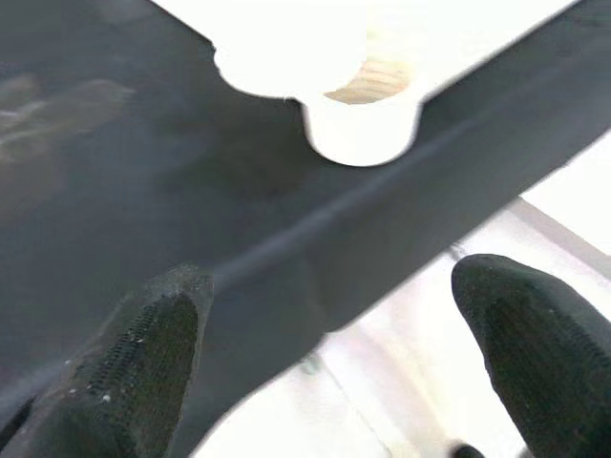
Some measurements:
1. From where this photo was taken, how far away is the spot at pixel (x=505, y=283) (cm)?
8.2 cm.
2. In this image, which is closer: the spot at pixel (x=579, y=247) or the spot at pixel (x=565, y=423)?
The spot at pixel (x=565, y=423).
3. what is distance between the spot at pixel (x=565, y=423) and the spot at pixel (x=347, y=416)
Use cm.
83.1 cm.
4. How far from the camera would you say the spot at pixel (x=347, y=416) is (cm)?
81.0 cm.
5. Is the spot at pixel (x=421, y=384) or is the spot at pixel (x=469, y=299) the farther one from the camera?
The spot at pixel (x=421, y=384).
